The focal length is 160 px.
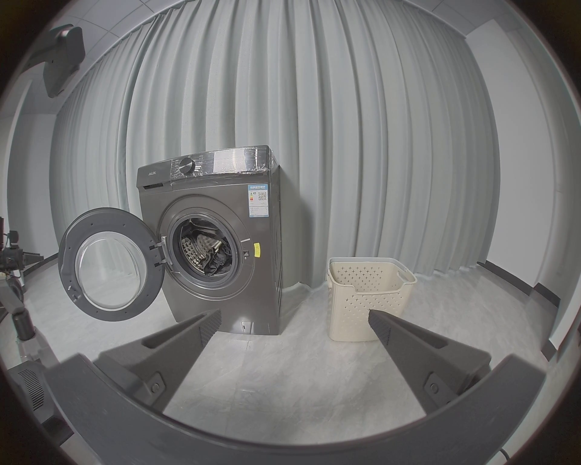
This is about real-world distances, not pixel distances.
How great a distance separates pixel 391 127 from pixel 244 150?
3.062ft

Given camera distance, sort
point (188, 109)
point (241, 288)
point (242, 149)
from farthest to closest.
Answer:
point (188, 109) → point (241, 288) → point (242, 149)

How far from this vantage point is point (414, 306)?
2.617 ft

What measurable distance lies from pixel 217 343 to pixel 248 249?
0.526 meters

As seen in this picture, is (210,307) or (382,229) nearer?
(210,307)

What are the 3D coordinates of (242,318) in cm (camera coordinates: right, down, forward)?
(-22.5, 39.8, 65.4)

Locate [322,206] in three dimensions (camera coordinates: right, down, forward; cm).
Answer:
(19.2, -16.0, 94.6)

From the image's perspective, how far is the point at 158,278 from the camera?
1.740 feet

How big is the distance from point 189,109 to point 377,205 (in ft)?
4.577

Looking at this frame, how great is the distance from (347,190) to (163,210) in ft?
3.146

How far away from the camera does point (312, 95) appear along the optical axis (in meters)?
0.739

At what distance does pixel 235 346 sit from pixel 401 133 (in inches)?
60.59

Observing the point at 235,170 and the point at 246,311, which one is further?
the point at 246,311

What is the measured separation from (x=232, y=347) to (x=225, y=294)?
0.280 m

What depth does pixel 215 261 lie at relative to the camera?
70.5 centimetres

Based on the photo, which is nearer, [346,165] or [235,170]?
[235,170]

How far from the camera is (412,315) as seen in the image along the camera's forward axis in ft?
2.410

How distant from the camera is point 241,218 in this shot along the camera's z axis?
1.735ft

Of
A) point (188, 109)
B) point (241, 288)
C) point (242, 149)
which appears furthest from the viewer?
point (188, 109)

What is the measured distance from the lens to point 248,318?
653 millimetres

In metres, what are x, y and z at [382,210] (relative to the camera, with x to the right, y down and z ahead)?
(0.599, -0.142, 0.929)

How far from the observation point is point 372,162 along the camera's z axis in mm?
849

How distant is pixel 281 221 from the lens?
3.088ft
